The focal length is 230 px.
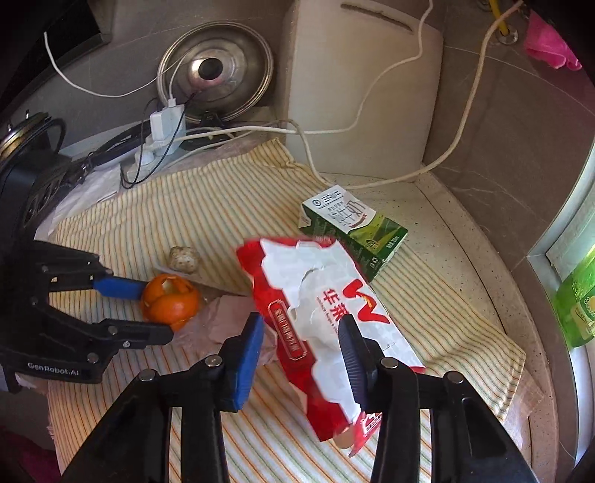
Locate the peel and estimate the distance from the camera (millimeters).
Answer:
[169, 303], 141 millimeters

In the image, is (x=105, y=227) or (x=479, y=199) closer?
(x=105, y=227)

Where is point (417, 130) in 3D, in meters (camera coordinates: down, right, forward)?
(-0.241, 0.222, 0.345)

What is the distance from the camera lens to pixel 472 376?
0.508ft

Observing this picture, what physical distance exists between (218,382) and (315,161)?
1.198 ft

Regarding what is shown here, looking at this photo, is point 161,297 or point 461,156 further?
point 461,156

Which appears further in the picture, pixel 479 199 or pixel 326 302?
pixel 479 199

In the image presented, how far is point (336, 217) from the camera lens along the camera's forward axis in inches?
9.23

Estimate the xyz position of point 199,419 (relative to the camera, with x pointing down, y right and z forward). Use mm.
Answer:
(47, -29, 49)

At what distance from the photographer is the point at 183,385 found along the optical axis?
0.216 ft

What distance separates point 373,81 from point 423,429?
18.04 inches

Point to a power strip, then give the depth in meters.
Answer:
[164, 126], 0.300 meters

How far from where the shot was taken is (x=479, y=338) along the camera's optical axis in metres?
0.189

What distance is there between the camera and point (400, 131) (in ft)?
1.128

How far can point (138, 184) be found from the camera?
0.979 feet

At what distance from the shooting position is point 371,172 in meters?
0.398

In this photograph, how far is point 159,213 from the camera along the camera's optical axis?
0.258 metres

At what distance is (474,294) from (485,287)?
1.36 inches

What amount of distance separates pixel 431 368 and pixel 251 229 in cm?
24.1

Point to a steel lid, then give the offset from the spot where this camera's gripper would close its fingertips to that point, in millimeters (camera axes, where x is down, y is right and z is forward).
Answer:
[215,75], offset (-472, -204, 259)
